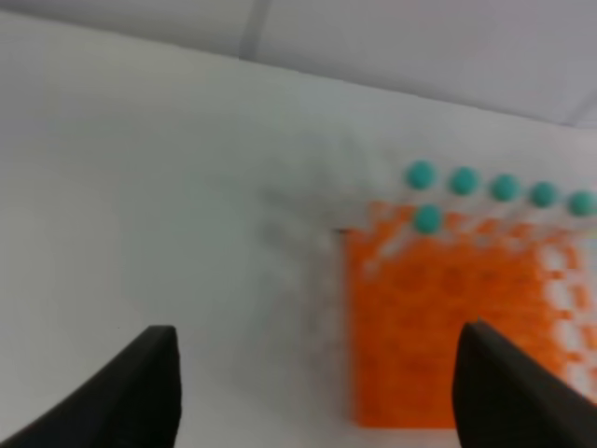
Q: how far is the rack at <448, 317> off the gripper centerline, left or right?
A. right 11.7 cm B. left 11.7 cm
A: A.
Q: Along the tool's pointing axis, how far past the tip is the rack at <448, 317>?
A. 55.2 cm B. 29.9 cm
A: B.
